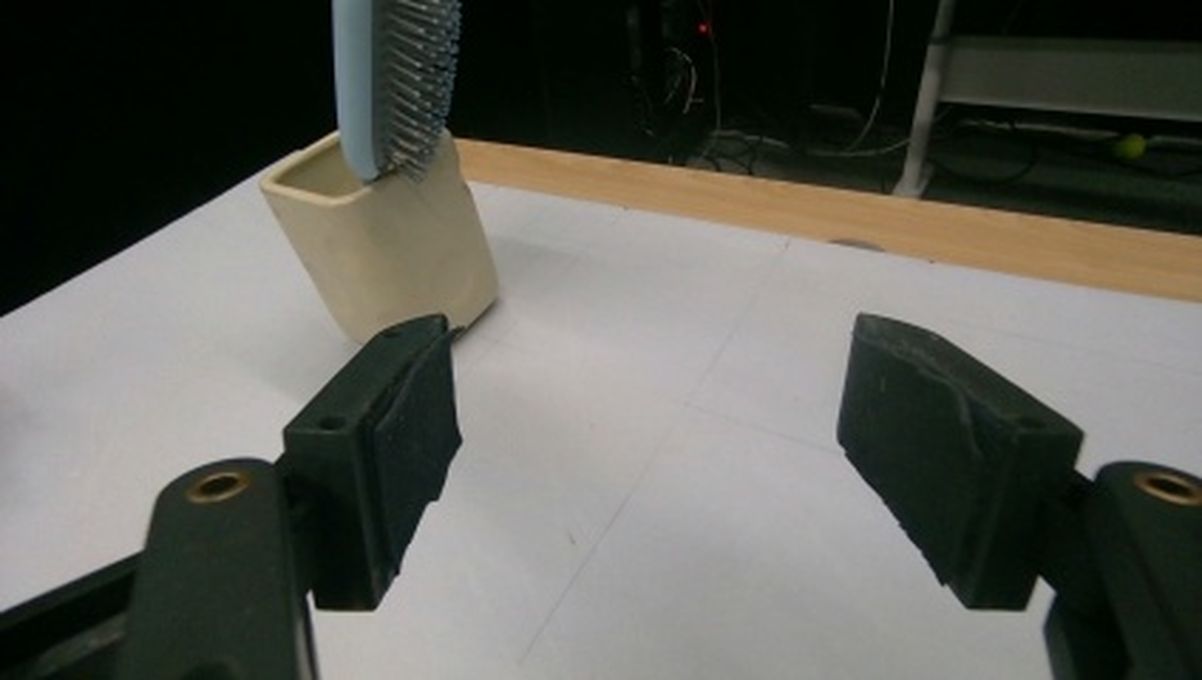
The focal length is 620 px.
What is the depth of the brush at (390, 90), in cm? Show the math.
Real size ≈ 4.6 cm
Edges: (338, 90), (452, 90)
Size in the image = 452 - 338 = 114 px
Distance = focal length * real size / size in the image = 620 * 4.6 / 114 = 25.0 cm
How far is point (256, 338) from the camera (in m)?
0.392
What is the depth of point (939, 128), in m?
1.779
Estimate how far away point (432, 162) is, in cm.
29.3
